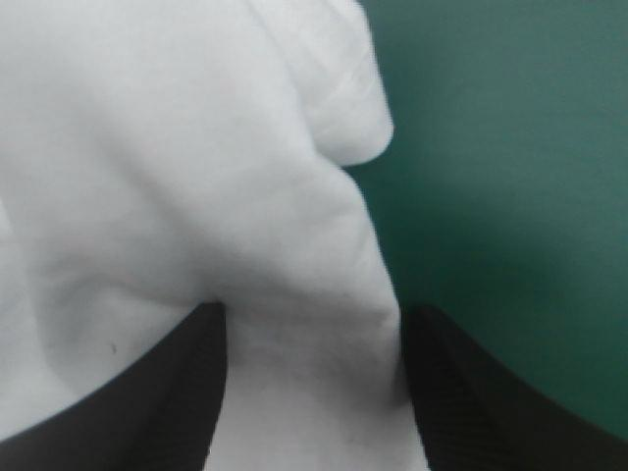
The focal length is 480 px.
(1) Please say distance from gripper finger tip until the cloth located at column 178, row 134. Measure in centimetres. Roughly is fine. Leave out the unit.
Solution: 6
